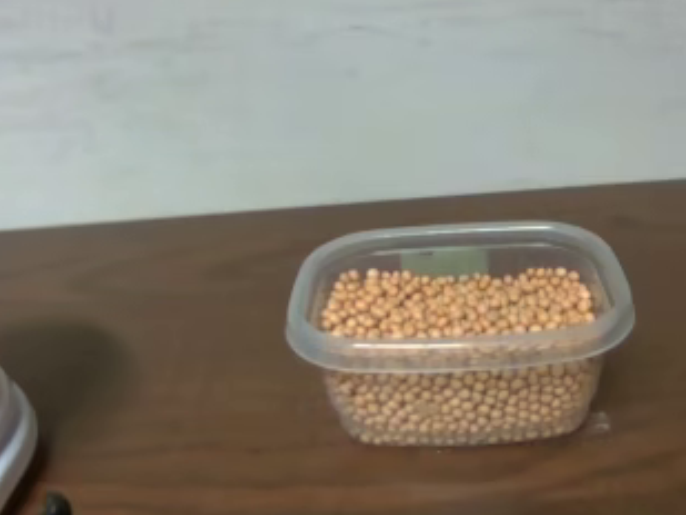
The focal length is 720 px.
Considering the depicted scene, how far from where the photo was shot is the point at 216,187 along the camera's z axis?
2.058 ft

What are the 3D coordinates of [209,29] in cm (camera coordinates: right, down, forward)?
(-9.8, -17.0, 57.0)

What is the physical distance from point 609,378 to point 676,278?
0.403ft

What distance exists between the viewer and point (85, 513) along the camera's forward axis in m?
0.342

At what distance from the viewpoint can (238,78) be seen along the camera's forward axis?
1.920 feet

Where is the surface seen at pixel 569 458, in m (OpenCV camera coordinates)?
(0.108, 0.096, 0.328)

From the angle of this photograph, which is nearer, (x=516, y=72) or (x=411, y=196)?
(x=516, y=72)

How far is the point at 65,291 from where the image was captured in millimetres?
547

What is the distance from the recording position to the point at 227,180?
2.050ft

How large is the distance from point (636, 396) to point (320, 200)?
0.340m

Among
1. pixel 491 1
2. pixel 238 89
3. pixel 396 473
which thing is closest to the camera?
pixel 396 473

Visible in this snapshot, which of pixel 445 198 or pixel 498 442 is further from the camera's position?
pixel 445 198

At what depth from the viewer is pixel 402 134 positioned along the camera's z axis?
1.963 feet

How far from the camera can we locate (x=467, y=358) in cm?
29.5

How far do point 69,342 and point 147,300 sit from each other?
0.060 metres

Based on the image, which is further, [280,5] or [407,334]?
[280,5]

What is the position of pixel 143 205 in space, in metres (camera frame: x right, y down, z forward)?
(-0.166, -0.043, 0.638)

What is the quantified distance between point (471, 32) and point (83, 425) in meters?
0.389

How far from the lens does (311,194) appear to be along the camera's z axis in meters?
0.626

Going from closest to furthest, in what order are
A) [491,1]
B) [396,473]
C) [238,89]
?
[396,473] < [491,1] < [238,89]

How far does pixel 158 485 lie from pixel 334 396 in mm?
97

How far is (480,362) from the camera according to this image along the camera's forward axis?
0.967 feet

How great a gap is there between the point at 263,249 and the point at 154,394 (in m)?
0.178
